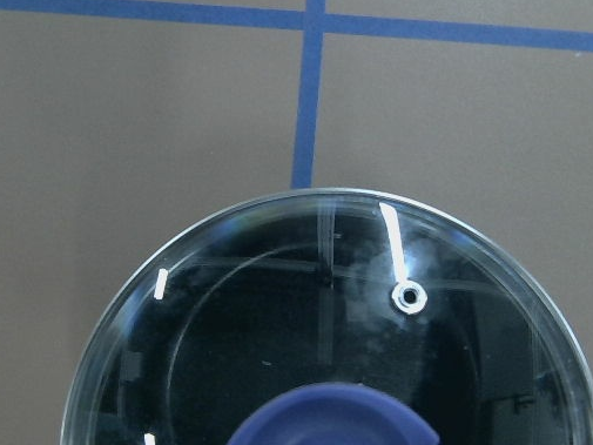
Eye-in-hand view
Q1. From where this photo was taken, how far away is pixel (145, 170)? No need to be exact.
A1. ~0.28m.

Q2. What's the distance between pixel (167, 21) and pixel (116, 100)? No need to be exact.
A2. ~0.05m.

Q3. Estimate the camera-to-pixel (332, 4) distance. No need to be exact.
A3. ~0.28m.

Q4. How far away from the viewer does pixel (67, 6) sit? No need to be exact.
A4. ~0.29m.

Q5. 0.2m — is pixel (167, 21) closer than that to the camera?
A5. No.

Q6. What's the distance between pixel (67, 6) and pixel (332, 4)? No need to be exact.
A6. ~0.14m.

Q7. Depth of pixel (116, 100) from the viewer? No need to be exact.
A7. ~0.28m.

